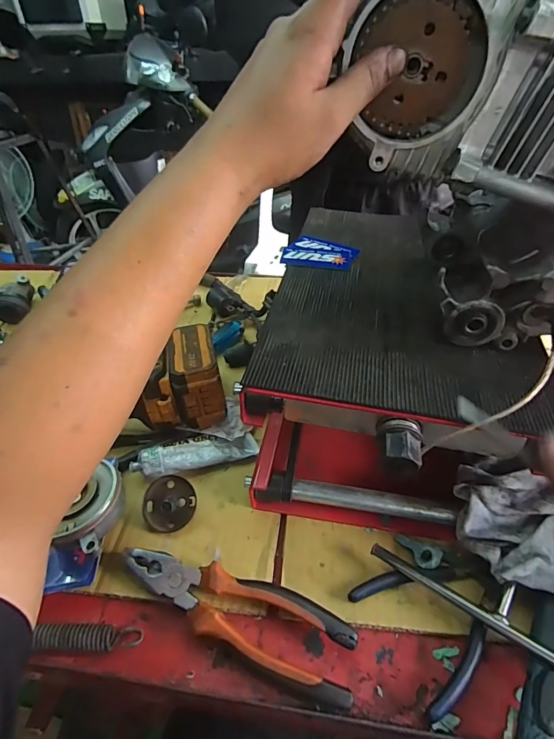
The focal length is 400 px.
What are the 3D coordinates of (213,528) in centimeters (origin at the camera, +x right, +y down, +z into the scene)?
(-5.9, 14.8, 37.4)

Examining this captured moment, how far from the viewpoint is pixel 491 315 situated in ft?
0.99

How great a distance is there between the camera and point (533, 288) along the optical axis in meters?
0.28

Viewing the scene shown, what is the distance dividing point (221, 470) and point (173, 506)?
64 mm

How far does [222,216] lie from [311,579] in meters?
0.29

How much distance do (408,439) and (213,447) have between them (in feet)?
0.74

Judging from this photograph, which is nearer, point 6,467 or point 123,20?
point 6,467

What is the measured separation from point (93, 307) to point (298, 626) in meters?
0.28

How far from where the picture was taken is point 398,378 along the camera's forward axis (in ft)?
0.96

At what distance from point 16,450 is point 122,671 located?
209 mm

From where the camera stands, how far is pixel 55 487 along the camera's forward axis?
0.22 metres

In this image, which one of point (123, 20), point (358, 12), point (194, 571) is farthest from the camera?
point (123, 20)

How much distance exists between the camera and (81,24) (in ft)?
5.78

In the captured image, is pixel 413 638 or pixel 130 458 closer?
pixel 413 638

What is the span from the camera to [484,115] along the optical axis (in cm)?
23.9

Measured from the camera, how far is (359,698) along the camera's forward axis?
0.931ft

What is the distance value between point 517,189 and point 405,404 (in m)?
0.15

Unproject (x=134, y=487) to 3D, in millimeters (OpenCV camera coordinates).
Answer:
(-146, 120, 410)

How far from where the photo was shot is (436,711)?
0.27m

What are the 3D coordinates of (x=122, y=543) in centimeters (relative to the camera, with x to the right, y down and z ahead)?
(-14.1, 15.8, 36.6)

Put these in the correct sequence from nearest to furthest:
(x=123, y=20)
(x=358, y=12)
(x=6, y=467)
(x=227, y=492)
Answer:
(x=6, y=467), (x=358, y=12), (x=227, y=492), (x=123, y=20)

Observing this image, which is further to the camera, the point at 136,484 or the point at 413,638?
the point at 136,484

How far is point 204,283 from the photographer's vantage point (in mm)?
687
